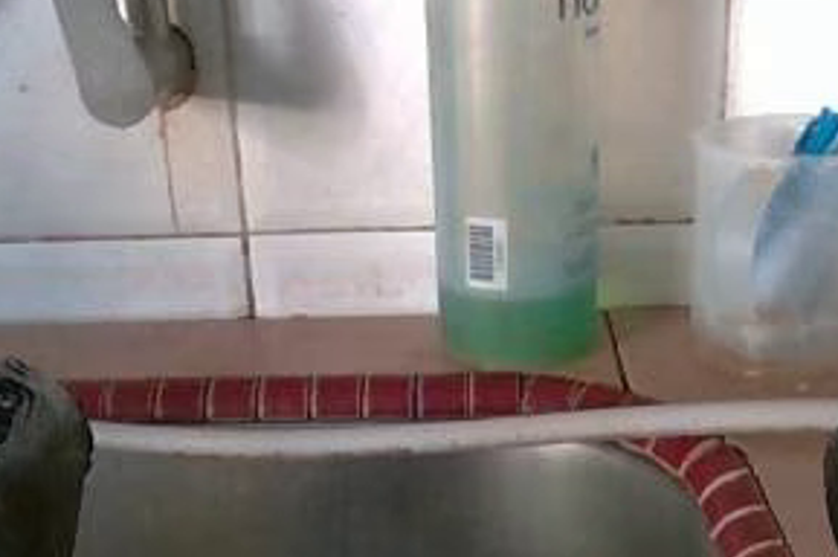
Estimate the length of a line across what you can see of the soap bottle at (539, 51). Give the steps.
Physical span: about 5.7 cm
Endpoints: (431, 54), (599, 50)
Span in pixels = sqrt((599 - 431)^2 + (54 - 50)^2) = 168 px
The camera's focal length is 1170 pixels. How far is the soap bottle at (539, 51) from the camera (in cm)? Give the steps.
Depth = focal length * physical span / span in pixels = 1170 * 5.7 / 168 = 39.7 cm
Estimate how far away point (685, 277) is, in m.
0.469
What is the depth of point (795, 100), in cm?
44.5
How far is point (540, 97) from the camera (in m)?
0.391
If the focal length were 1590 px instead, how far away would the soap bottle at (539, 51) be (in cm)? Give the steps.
Depth = focal length * physical span / span in pixels = 1590 * 5.7 / 168 = 53.9 cm
